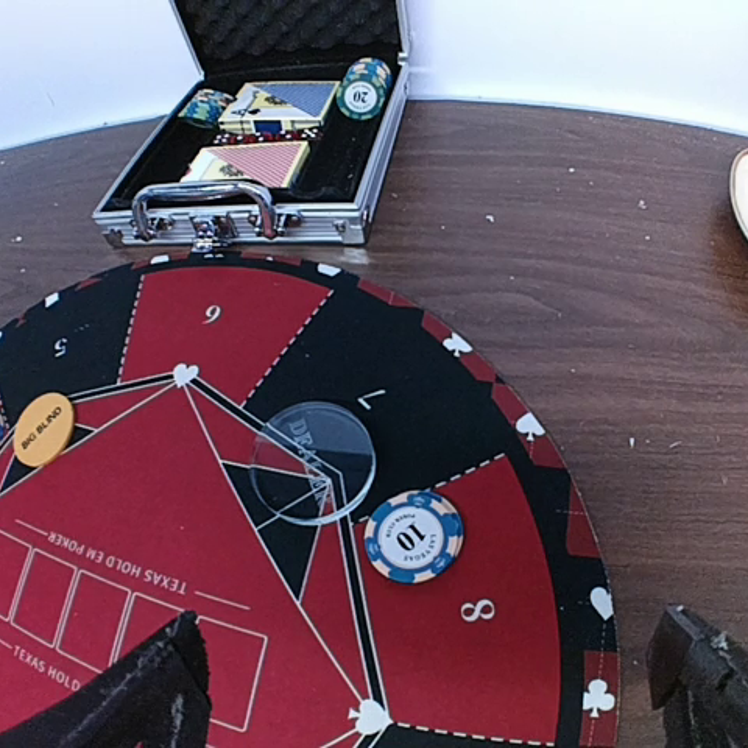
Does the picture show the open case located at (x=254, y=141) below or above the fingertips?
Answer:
above
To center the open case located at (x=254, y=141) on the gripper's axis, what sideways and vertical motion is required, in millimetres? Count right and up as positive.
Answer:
(-136, 101)
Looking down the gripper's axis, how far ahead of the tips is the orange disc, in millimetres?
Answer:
159
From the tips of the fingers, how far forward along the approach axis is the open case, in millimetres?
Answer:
349
